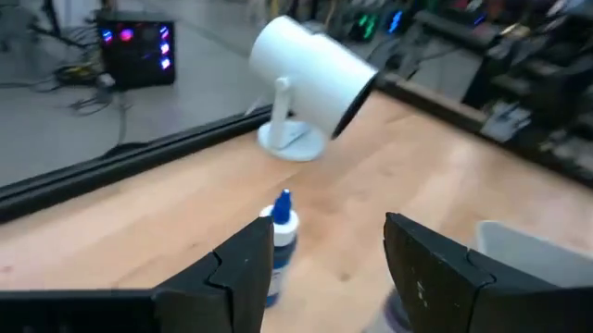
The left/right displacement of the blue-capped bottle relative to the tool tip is 2.0 centimeters left.
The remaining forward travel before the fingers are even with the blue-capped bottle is 8.6 centimeters.
